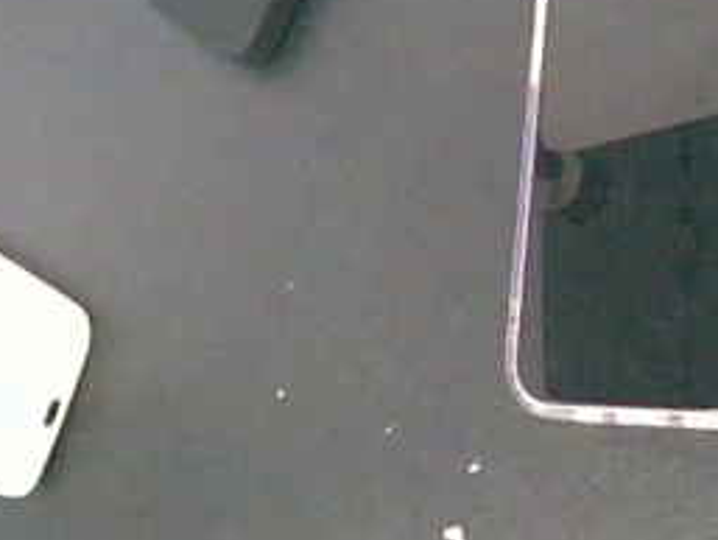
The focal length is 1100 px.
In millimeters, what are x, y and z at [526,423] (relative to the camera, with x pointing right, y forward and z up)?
(41, 259, -37)

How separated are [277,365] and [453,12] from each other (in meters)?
0.112

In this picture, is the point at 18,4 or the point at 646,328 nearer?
the point at 646,328

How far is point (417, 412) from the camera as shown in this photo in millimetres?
286

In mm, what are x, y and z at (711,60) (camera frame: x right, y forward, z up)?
(75, 233, 44)

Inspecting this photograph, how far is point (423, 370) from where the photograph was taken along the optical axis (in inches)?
11.31

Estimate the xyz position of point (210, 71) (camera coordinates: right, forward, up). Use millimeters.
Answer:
(-49, 384, 65)

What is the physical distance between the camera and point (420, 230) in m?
0.299

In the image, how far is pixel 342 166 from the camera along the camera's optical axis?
0.327 m

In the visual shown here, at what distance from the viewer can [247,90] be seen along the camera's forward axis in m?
0.367

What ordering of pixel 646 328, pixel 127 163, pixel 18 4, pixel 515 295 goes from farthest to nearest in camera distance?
1. pixel 18 4
2. pixel 127 163
3. pixel 515 295
4. pixel 646 328

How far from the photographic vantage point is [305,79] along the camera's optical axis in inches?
13.64

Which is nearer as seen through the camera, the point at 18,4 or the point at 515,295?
the point at 515,295

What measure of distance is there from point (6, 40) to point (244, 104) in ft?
0.593

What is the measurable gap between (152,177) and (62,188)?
0.203ft

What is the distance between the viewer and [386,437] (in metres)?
0.292

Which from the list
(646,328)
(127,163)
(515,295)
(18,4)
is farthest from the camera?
(18,4)

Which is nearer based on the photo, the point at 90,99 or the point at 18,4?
the point at 90,99

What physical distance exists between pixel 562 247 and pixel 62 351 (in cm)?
21.9

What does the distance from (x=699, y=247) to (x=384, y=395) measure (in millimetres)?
103

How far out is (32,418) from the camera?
0.405m

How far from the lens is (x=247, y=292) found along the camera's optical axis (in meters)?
0.348

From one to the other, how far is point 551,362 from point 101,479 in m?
0.200
